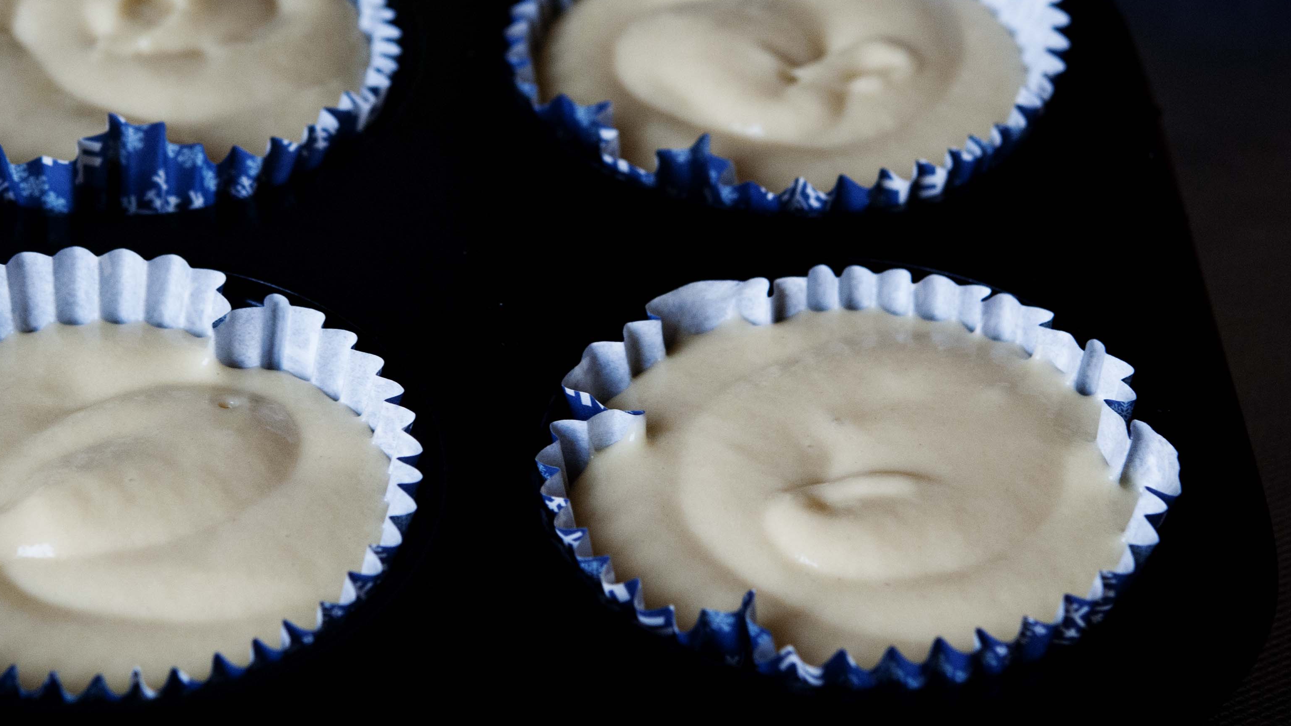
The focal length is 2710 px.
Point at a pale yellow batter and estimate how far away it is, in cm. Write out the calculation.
Pixel: (858, 486)
Edge pixels: (581, 476), (1136, 496)
Apparent size = √((1136 − 581)² + (496 − 476)²) = 555 px
Actual size ≈ 6.0 cm
Depth = focal length × actual size / apparent size = 2710 × 6.0 / 555 = 29.3 cm
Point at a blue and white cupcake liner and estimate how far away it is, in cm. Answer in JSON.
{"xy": [83, 301], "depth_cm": 31.1}
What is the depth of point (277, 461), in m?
0.293
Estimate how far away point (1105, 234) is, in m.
0.319
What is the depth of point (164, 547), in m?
0.284
